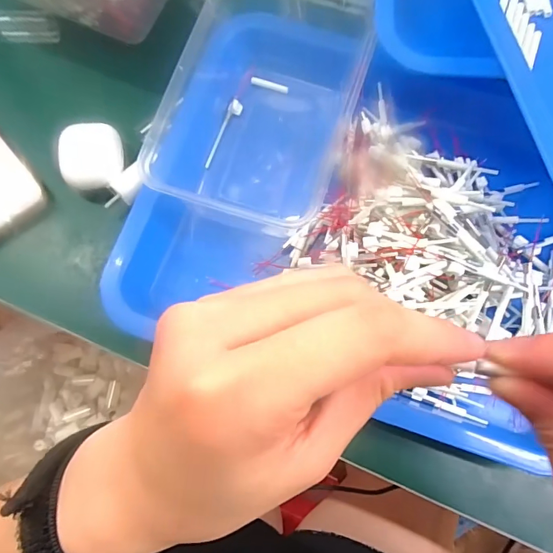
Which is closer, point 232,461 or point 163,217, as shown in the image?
point 232,461

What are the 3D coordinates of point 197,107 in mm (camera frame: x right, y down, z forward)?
(-58, -124, 346)

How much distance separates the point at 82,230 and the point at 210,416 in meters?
0.289

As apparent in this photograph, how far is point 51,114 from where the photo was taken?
0.379 m

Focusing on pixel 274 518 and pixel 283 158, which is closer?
pixel 283 158

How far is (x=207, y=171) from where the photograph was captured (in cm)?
34.7

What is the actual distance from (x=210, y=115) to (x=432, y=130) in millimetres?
171

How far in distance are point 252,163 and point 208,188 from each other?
0.046m

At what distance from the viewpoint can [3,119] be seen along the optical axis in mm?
371

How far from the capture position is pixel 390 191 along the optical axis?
27.5 centimetres

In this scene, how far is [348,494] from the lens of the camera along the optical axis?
483 mm

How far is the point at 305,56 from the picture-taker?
0.383 meters

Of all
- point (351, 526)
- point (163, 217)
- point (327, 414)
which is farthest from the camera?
point (351, 526)

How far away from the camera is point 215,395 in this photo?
9.1cm

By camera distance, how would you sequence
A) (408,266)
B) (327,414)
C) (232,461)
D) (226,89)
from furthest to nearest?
(226,89), (408,266), (327,414), (232,461)

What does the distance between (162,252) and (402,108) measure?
8.40 inches

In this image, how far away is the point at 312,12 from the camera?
15.13 inches

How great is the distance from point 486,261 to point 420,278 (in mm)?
46

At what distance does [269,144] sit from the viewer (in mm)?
369

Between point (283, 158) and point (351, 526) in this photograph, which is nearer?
point (283, 158)

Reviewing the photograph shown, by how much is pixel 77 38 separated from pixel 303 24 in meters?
0.191

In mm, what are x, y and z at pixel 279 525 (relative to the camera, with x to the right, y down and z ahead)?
(5, 311, 497)

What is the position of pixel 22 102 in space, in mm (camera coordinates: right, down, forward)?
(-205, -137, 380)
